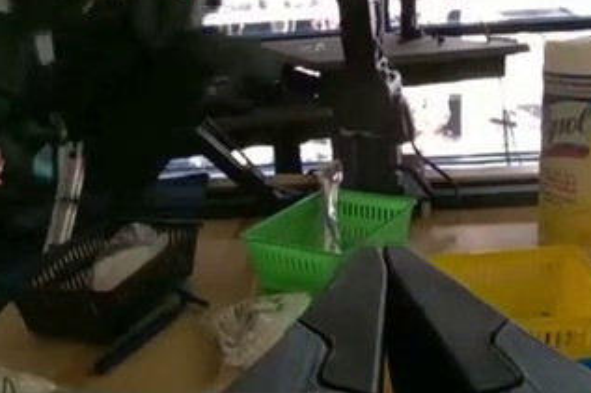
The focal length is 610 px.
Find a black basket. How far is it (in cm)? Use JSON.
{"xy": [69, 311], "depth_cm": 48.3}
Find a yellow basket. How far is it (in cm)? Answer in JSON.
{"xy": [541, 284], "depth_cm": 48.2}
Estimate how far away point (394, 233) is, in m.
0.583
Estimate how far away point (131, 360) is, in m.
0.463
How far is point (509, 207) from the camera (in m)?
0.729
